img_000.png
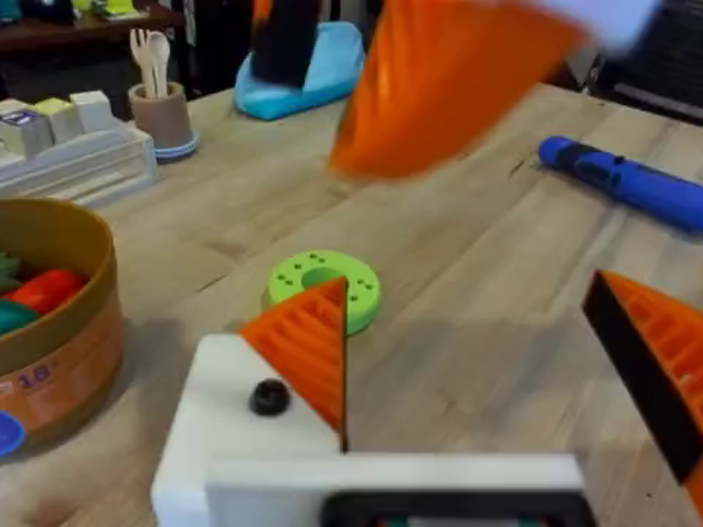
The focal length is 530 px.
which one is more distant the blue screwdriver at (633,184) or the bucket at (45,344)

The blue screwdriver.

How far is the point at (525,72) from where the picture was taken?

12.9 cm.

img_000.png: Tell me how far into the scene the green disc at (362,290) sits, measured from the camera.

41.3 cm.

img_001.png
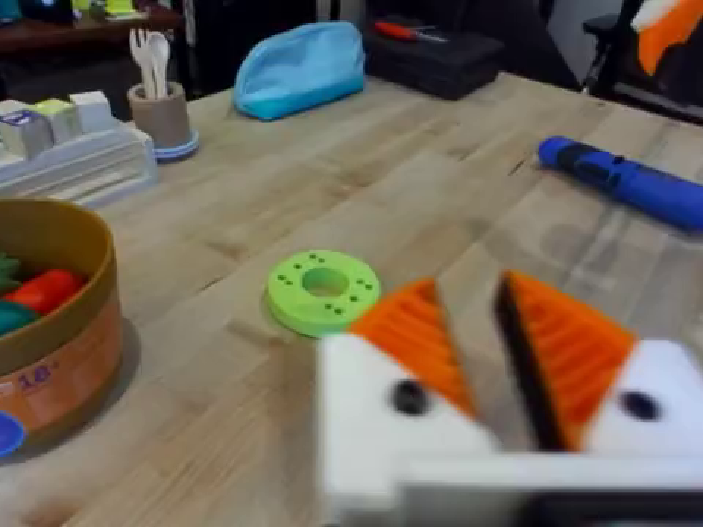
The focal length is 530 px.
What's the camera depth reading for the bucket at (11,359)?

24.8 cm.

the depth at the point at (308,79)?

72.3 cm.

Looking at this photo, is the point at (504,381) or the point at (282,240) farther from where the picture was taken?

The point at (282,240).

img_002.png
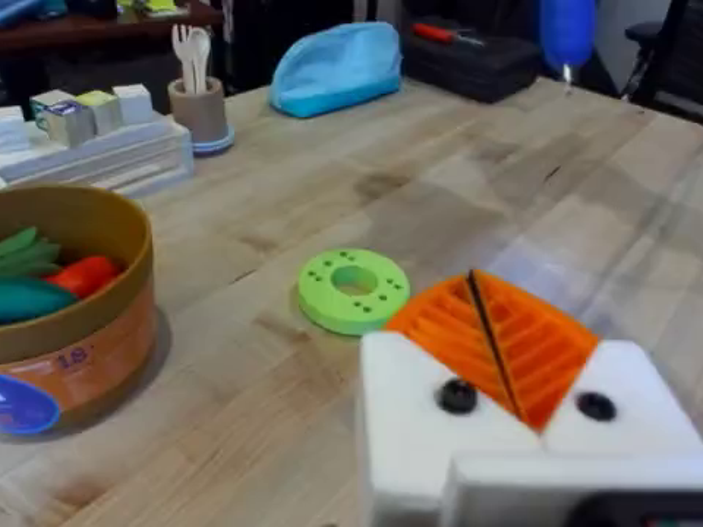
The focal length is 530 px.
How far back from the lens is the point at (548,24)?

44.4 cm.

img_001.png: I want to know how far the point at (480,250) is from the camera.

50.4 cm.

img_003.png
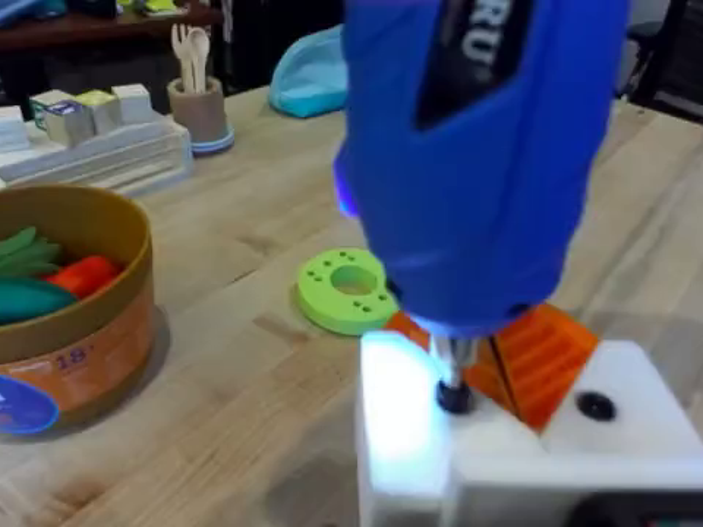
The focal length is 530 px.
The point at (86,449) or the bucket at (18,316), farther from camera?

The point at (86,449).

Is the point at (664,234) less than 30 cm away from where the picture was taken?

No.

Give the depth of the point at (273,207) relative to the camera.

52.8 cm.

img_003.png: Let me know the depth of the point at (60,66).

279.5 cm.

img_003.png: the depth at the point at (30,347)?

25.4 cm.

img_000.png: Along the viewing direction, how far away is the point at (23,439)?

28.5 cm.

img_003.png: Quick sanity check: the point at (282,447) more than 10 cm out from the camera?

Yes.

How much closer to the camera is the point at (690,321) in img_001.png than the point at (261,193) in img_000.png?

10.1 cm.

